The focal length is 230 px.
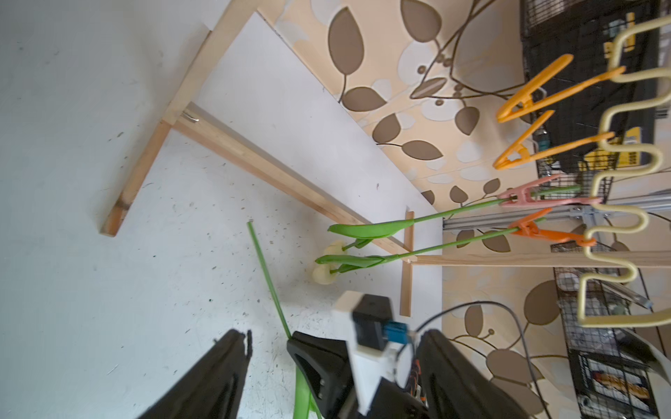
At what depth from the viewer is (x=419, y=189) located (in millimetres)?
813

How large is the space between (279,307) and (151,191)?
0.222 m

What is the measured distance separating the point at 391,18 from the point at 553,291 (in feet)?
2.718

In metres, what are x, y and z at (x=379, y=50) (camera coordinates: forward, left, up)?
(0.449, -0.087, 0.285)

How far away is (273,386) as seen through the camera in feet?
1.098

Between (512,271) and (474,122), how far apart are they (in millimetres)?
529

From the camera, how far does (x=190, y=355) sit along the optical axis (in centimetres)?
26.9

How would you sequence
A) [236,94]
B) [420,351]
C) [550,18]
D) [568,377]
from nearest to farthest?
[420,351], [550,18], [236,94], [568,377]

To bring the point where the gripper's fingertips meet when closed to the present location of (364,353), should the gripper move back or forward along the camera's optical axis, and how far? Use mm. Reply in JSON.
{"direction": "forward", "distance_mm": 117}

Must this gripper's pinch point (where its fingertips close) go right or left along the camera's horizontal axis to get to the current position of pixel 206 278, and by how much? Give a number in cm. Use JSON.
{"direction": "left", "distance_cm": 16.1}

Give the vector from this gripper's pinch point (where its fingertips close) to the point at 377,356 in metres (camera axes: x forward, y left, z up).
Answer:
(0.116, -0.039, -0.074)

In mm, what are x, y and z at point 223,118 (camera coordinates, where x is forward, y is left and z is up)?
(338, 161, 122)

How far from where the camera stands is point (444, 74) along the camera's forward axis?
46.4cm

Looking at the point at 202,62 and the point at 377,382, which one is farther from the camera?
the point at 377,382

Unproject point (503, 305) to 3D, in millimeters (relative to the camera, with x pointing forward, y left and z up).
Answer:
(763, -550, -295)

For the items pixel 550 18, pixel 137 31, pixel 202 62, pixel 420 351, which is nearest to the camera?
pixel 420 351

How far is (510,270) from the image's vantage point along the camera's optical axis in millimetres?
788

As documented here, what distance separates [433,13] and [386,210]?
0.391 metres

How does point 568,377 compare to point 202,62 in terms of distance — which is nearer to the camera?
point 202,62

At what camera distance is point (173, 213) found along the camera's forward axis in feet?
0.907

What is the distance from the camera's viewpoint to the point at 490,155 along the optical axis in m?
0.619

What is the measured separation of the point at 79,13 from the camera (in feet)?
0.795

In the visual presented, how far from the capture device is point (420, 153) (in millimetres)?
666

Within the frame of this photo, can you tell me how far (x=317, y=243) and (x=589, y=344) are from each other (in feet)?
2.075

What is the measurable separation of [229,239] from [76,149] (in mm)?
169

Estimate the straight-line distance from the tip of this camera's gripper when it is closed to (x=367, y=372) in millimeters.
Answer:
152

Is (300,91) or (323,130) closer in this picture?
(300,91)
